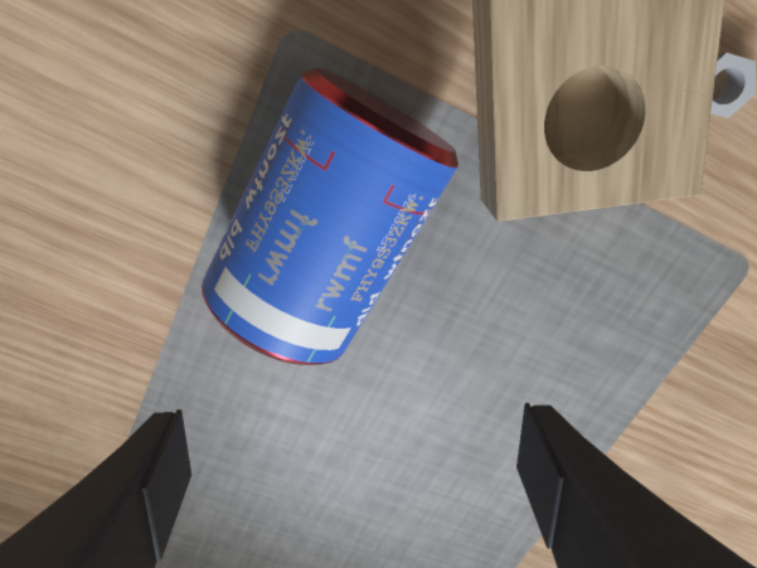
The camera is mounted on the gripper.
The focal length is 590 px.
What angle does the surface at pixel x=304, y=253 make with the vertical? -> 79 degrees.
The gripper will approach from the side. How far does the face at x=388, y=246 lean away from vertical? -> 51 degrees.
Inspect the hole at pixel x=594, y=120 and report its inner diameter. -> 4.4 cm.
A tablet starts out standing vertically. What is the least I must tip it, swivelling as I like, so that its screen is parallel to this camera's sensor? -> 66 degrees.
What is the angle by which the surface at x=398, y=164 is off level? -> 14 degrees.
